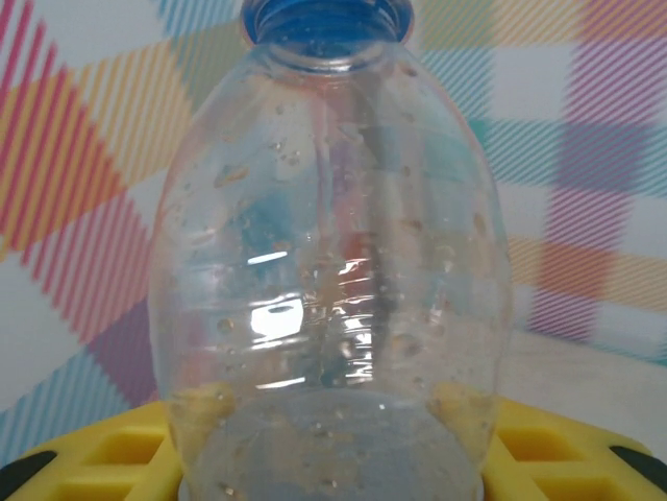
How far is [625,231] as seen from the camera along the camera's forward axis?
1.704 feet

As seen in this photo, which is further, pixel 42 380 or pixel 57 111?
pixel 42 380

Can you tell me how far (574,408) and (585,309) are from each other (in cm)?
15.0

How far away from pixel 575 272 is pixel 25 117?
650 mm

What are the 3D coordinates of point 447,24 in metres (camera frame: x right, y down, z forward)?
(0.145, -0.273, 0.488)

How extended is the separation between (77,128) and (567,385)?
653 millimetres

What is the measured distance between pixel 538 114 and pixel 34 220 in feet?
1.719

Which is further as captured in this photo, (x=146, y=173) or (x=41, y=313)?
(x=146, y=173)

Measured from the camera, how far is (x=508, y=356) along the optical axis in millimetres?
634

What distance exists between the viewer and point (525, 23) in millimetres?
449

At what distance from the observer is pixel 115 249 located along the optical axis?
31.2 cm

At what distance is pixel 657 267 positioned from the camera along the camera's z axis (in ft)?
1.725

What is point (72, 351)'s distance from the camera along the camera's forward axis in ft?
0.976

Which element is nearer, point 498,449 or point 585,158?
point 498,449

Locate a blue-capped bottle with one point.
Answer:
(328, 271)

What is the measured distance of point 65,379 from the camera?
297 millimetres

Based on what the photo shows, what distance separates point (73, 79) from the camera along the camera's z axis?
265mm

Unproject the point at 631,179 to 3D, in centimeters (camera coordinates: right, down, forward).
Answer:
(36.3, -8.7, 48.4)
